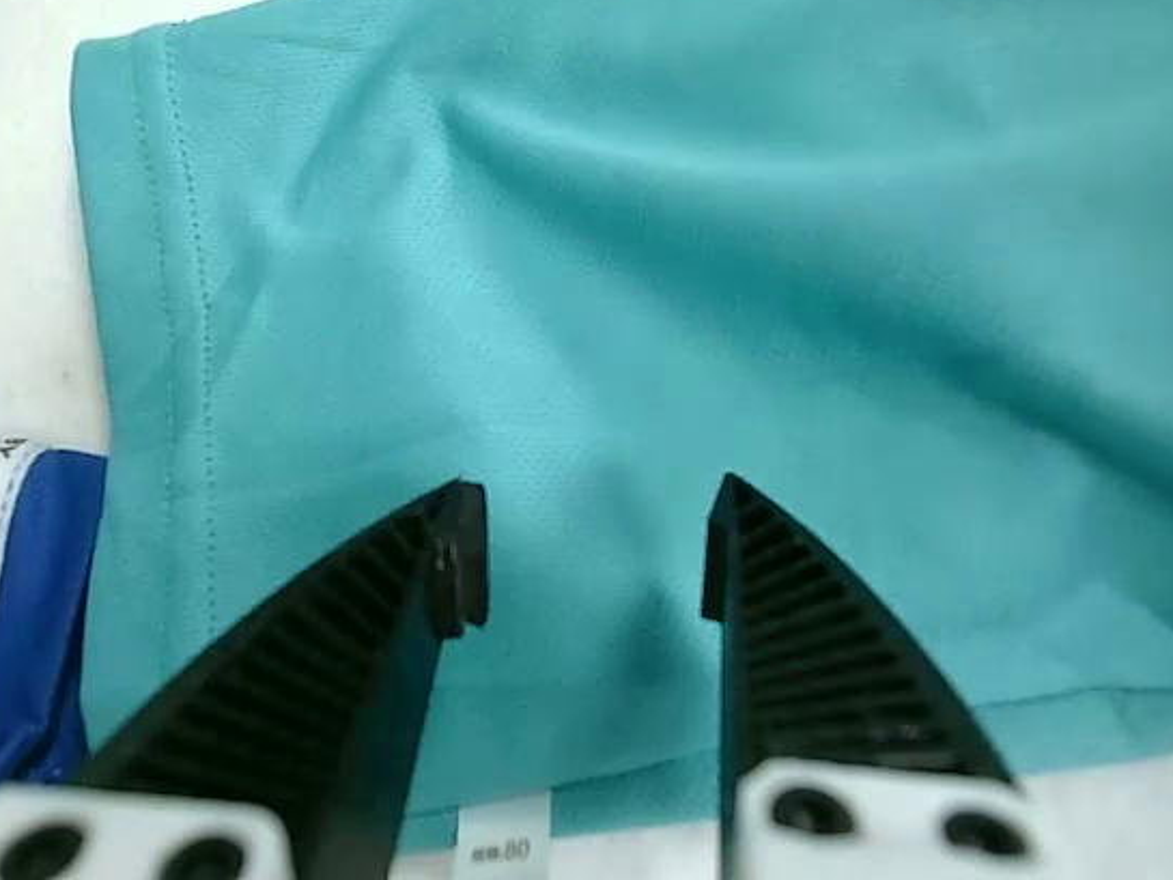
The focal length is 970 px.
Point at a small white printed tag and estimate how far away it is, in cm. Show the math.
Pixel: (496, 842)
Edge pixels: (457, 835), (549, 835)
Size in the image = 549 - 457 = 92 px
Actual size ≈ 1.4 cm
Depth = focal length * actual size / size in the image = 970 * 1.4 / 92 = 14.8 cm
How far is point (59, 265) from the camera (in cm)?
19.7
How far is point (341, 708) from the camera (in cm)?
8.9
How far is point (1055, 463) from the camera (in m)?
0.147
